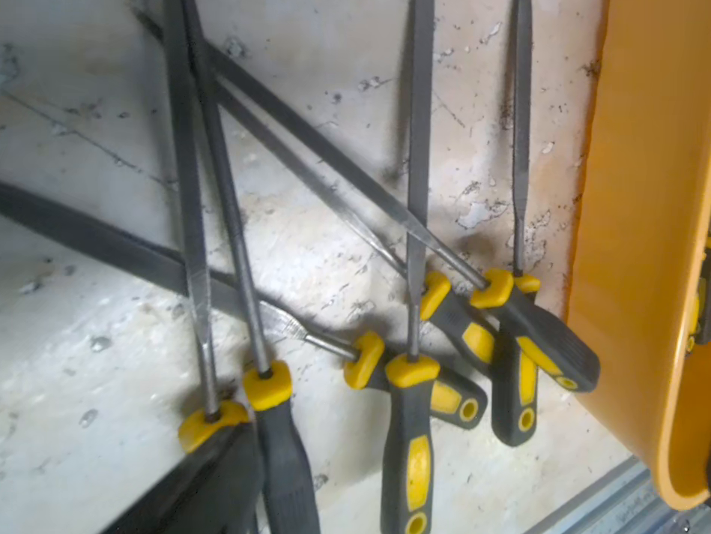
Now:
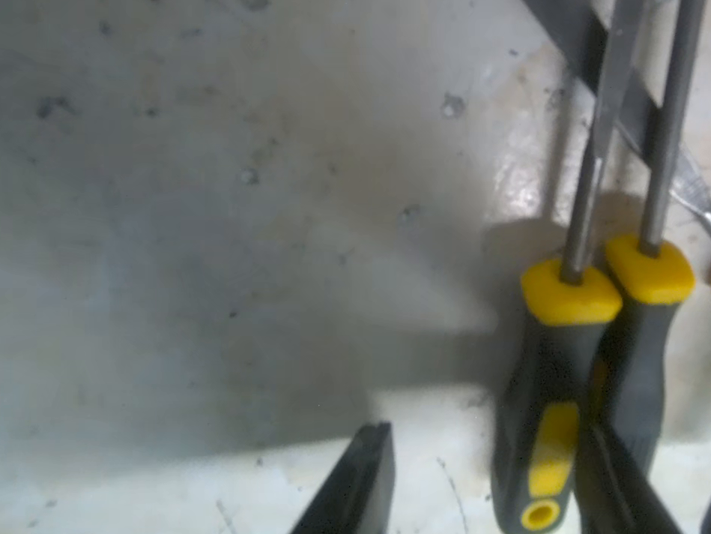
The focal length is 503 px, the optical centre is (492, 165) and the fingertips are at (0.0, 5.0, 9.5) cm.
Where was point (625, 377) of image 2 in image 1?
[271, 459]
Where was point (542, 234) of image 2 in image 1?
[196, 393]
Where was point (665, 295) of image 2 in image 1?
[280, 401]
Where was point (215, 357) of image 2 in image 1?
out of view
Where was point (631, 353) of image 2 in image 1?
[270, 443]
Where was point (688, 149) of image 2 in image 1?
[284, 303]
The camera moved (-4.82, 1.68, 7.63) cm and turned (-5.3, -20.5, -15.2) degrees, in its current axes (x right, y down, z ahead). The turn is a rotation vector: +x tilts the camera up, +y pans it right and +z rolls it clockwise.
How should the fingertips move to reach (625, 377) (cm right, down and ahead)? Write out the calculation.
In image 1: (271, 459)
Lens distortion: small
With the camera's turn undone = (271, 459) rotated by (5.3, 20.5, 15.2) degrees = (414, 338)
Shift in x = 414 - 625 = -211 px
Pixels from centre = 414 - 492 = -78 px
Depth = (focal length * move right - pixels from centre * move ahead) / shift = (503 * (-4.82) - (-78) * 7.63) / (-211) = (-2424.46 - (-595.14)) / (-211) = -1829.32 / (-211) = 8.7 cm
Right of the camera ~ 2.3 cm
Down from the camera ~ 3.4 cm
Offset = (right, down, depth) - fingertips = (2.3, 3.4, 8.7) - (0.0, 5.0, 9.5) = (2.3, -1.6, -0.8) cm
Between the fingers? no
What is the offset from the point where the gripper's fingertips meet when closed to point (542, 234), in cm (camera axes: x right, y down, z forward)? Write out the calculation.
In image 1: (196, 393)
Lens distortion: small
With the camera's turn undone = (196, 393) rotated by (5.3, 20.5, 15.2) degrees = (373, 263)
Shift in x = 373 - 542 = -169 px
Pixels from centre = 373 - 492 = -119 px
Depth = (focal length * move right - pixels from centre * move ahead) / shift = (503 * (-4.82) - (-119) * 7.63) / (-169) = (-2424.46 - (-907.97)) / (-169) = -1516.49 / (-169) = 9.0 cm
Right of the camera = (x - centre x) * depth / focal length = (542 - 492) * 9.0 / 503 = 0.9 cm
Down from the camera = (y - centre y) * depth / focal length = (234 - 165) * 9.0 / 503 = 1.2 cm
Offset = (right, down, depth) - fingertips = (0.9, 1.2, 9.0) - (0.0, 5.0, 9.5) = (0.9, -3.8, -0.5) cm
Between the fingers? no
